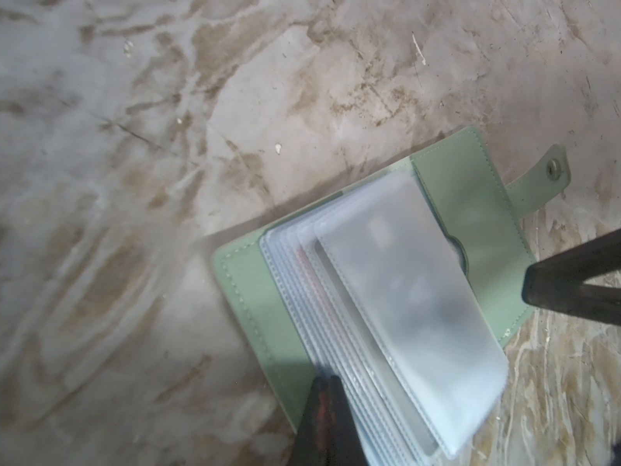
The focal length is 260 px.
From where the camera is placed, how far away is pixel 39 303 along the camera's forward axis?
77 millimetres

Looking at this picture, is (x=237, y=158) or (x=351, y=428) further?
(x=237, y=158)

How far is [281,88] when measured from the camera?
117 mm

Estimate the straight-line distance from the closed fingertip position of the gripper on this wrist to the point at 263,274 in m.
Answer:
0.046

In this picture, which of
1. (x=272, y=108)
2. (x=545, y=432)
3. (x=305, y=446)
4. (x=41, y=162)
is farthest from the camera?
(x=545, y=432)

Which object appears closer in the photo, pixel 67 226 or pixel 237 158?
pixel 67 226

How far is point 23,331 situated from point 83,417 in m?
0.028

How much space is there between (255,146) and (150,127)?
0.035 m

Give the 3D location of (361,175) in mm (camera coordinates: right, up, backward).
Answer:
(25, 25, -123)

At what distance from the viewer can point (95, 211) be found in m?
0.086

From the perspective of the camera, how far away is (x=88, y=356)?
0.257 ft

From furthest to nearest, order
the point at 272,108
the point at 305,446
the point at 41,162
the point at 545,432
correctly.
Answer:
the point at 545,432 → the point at 272,108 → the point at 41,162 → the point at 305,446

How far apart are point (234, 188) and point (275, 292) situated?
0.040 metres

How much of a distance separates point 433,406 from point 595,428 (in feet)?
0.528

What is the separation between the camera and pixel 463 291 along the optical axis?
0.342 ft

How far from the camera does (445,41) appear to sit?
0.539 feet

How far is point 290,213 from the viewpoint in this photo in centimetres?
10.6

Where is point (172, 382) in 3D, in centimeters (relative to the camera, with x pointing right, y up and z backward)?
(-4.3, -4.4, -8.4)

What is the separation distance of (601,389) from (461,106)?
19.9cm

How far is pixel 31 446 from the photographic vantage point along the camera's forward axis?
7.1 centimetres

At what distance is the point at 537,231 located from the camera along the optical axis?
0.538 feet

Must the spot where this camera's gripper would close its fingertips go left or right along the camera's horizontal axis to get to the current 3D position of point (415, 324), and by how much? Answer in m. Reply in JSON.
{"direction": "right", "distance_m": 0.035}

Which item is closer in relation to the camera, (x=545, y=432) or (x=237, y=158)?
(x=237, y=158)

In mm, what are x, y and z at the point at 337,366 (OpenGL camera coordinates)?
(10, -44, -89)

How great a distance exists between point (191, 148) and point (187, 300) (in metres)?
0.051

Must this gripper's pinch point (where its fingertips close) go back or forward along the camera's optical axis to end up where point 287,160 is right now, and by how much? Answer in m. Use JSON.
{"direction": "forward", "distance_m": 0.020}

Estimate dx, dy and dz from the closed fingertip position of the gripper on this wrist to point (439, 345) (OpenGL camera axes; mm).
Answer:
(45, 15, -4)
